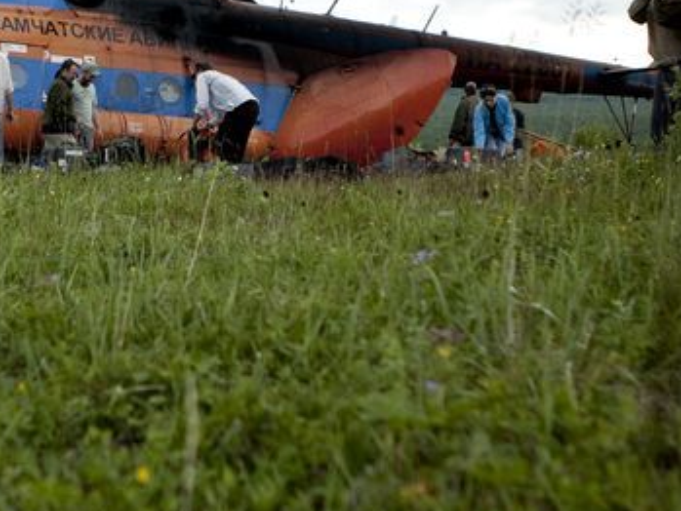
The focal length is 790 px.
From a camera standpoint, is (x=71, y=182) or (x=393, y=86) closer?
(x=71, y=182)

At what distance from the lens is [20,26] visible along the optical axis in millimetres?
10624

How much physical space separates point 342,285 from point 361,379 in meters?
1.16

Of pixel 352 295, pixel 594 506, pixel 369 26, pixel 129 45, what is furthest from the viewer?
pixel 369 26

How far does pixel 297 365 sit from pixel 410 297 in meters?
0.92

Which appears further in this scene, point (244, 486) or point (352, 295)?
point (352, 295)

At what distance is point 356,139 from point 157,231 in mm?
8333

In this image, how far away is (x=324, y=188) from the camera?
317 inches

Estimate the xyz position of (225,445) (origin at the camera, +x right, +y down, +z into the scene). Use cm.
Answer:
(-41, 67, 277)

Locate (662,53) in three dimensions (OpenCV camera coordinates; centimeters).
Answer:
(395, -262, 1159)

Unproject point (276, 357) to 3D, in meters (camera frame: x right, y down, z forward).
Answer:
(-0.29, 0.45, 3.48)

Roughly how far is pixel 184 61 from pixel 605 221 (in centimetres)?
796

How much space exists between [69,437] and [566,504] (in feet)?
5.47

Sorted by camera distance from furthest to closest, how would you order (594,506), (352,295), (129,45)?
(129,45), (352,295), (594,506)

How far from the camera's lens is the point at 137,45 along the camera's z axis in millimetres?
11698

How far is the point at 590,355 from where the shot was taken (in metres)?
3.60

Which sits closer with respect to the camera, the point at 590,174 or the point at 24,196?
the point at 24,196

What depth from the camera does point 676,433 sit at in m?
3.05

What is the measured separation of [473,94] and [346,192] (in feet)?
41.9

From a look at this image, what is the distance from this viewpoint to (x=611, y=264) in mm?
4888

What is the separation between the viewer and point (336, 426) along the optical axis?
9.57ft

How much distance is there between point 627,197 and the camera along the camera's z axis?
270 inches

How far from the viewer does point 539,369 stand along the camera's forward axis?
11.0ft
